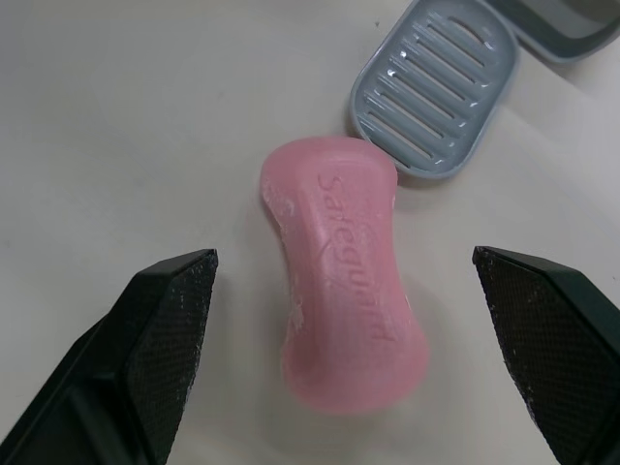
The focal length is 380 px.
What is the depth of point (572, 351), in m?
0.064
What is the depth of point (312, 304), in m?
0.110
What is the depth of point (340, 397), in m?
0.102
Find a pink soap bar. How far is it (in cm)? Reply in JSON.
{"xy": [356, 349], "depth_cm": 10.6}
